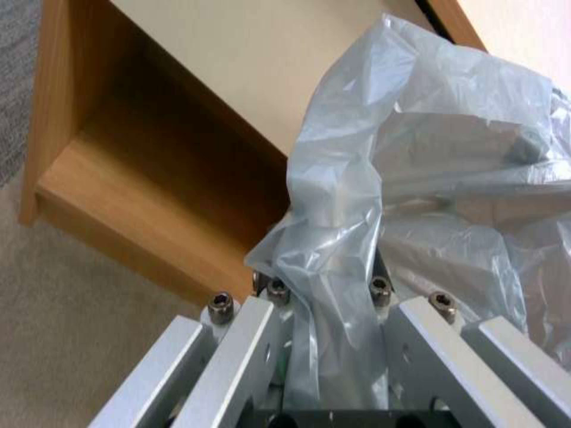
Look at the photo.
Q: Which is the far one, the spot at (126,165) or the spot at (8,267)?
A: spot at (126,165)
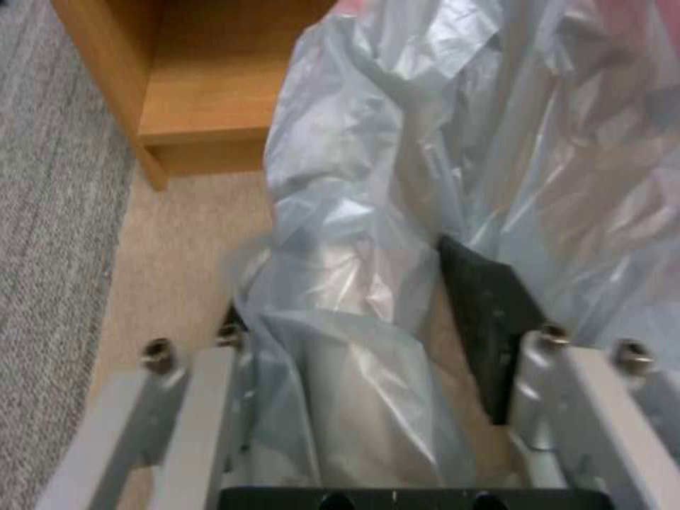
Q: Which is the far one, the spot at (190,220) or the spot at (81,388)?
A: spot at (190,220)
